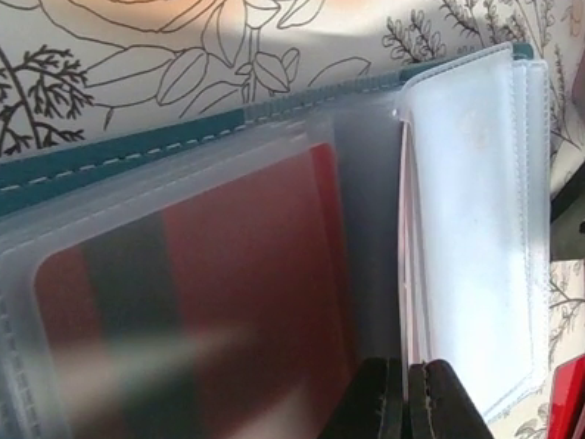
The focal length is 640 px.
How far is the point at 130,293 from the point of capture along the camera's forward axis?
8.3 cm

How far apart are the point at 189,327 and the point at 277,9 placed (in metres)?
0.054

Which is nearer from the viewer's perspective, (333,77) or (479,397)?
(333,77)

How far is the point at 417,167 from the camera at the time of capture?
0.396 feet

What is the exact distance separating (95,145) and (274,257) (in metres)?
0.030

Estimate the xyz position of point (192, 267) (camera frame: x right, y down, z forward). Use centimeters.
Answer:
(-1.3, 0.6, 8.8)

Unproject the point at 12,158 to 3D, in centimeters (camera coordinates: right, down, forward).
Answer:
(-3.3, -0.8, 8.3)

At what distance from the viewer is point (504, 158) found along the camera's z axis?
0.140 meters

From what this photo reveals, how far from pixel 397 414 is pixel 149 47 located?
0.195 feet

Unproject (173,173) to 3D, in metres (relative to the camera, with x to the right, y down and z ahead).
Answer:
(-0.016, -0.006, 0.089)

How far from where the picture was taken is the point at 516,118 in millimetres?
140

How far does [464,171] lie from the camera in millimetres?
132

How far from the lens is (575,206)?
0.187 meters

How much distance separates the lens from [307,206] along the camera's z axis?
3.96 inches

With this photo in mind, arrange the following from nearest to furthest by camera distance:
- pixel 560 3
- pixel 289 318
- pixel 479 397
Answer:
1. pixel 289 318
2. pixel 479 397
3. pixel 560 3

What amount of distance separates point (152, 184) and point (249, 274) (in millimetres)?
20

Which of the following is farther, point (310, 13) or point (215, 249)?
point (310, 13)

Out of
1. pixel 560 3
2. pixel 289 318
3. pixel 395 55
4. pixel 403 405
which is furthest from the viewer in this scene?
pixel 560 3

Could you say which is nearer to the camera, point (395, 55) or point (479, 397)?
point (395, 55)

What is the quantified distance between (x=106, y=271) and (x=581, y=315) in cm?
21.4

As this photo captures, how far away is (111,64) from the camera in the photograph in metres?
0.089

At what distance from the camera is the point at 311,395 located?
111 mm

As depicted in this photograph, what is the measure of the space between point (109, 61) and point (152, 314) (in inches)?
1.34
